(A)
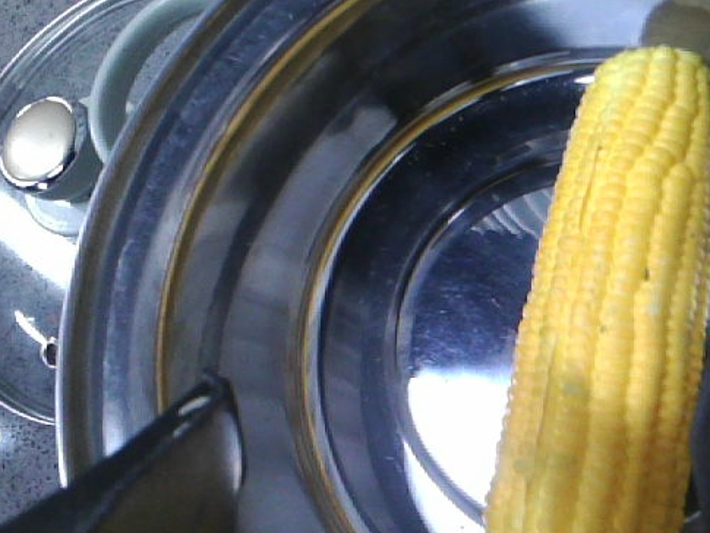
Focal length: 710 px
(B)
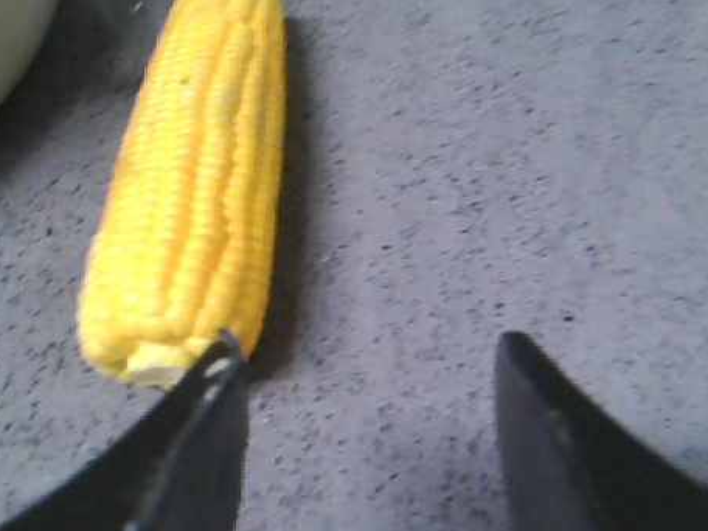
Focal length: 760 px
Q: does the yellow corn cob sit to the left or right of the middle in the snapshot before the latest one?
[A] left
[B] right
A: B
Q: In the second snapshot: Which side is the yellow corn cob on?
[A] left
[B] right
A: A
